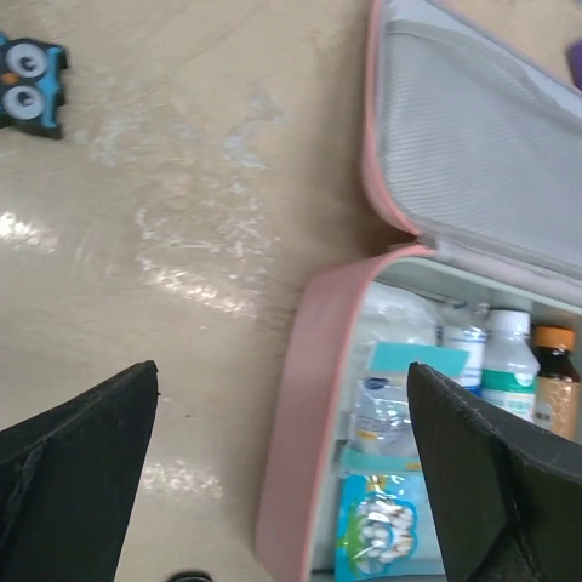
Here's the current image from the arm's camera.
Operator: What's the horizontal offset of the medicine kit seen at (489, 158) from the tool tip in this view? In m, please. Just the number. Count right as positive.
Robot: +0.137
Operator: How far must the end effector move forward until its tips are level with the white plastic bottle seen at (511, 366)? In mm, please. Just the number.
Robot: 108
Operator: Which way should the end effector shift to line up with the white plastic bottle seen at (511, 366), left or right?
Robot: right
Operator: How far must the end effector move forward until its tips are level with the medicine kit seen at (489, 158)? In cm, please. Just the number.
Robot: 20.9
